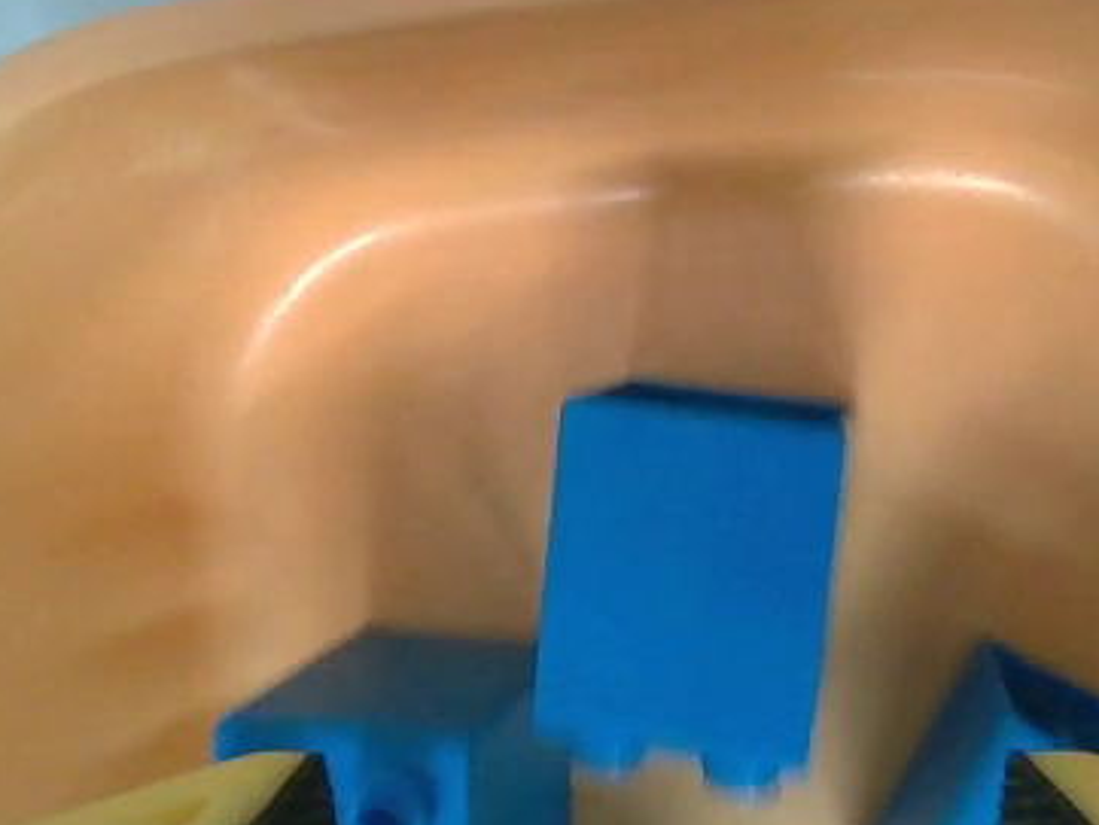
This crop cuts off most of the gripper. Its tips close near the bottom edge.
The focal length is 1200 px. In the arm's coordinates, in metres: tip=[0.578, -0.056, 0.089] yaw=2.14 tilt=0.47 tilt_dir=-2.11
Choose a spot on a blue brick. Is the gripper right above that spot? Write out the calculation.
Blue brick: at (695, 522)
Going straight down, the gripper lands at: (746, 669)
Error right in the image ~ -0.006 m
Error up in the image ~ 0.016 m
Image right, in the arm's axes = (cos(yaw), sin(yaw)) = (cos(2.14), sin(2.14)) = (-0.539, 0.842)
Image up, in the arm's axes = (-sin(yaw), cos(yaw)) = (-0.842, -0.539)
Move = error right * image right + error up * image up = -0.006 * (-0.539, 0.842) + 0.016 * (-0.842, -0.539) = (-0.010, -0.014) m
New position = tip + move = (0.578, -0.056) + (-0.010, -0.014) = (0.568, -0.070) m
Distance to move = sqrt((-0.010)**2 + (-0.014)**2) = 0.017 m
Lined up (within 0.02 m)? 0.017 < 0.02, so yes
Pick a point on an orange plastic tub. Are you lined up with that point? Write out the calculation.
Orange plastic tub: at (199, 333)
Going straight down, the gripper lands at: (746, 669)
Error right in the image ~ -0.076 m
Error up in the image ~ 0.037 m
Image right, in the arm's axes = (cos(yaw), sin(yaw)) = (cos(2.14), sin(2.14)) = (-0.539, 0.842)
Image up, in the arm's axes = (-sin(yaw), cos(yaw)) = (-0.842, -0.539)
Move = error right * image right + error up * image up = -0.076 * (-0.539, 0.842) + 0.037 * (-0.842, -0.539) = (0.010, -0.084) m
New position = tip + move = (0.578, -0.056) + (0.010, -0.084) = (0.588, -0.140) m
Distance to move = sqrt(0.010**2 + (-0.084)**2) = 0.085 m
Lined up (within 0.02 m)? 0.085 >= 0.02, so no
